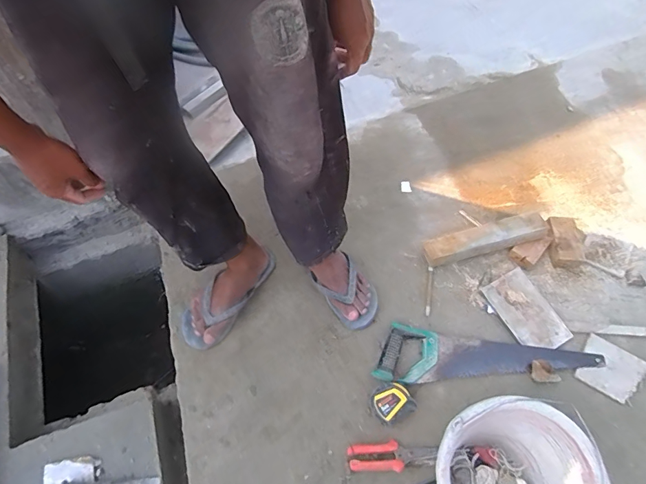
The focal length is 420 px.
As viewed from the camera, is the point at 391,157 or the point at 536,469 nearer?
the point at 536,469

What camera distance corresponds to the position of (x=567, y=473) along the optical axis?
66.2 cm

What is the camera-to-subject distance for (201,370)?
32.68 inches

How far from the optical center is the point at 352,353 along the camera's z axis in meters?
0.85

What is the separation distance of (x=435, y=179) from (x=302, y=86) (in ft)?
2.10

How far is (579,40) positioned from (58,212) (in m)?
1.61

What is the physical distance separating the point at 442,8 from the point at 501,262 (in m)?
1.01

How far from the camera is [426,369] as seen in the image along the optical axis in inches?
32.38

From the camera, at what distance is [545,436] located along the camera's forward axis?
27.20 inches

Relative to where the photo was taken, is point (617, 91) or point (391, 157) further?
point (617, 91)

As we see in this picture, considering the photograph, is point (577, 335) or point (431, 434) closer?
point (431, 434)

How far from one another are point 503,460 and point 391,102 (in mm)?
903

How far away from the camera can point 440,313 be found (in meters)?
0.89

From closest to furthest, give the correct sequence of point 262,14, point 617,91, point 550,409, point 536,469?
point 262,14 → point 550,409 → point 536,469 → point 617,91

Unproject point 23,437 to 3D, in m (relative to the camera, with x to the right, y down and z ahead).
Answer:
(-0.580, 0.379, 0.801)

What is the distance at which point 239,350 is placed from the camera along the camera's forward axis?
839 mm

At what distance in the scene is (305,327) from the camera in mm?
879

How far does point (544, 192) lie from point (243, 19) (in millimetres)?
867

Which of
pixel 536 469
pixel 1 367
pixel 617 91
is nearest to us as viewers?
pixel 536 469

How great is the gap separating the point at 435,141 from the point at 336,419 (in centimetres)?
72.9

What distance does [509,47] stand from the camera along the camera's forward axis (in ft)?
4.32

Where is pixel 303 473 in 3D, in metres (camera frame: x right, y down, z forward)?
(-0.035, 0.418, 0.752)

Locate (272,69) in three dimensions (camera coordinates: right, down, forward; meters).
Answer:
(-0.056, -0.192, 0.463)
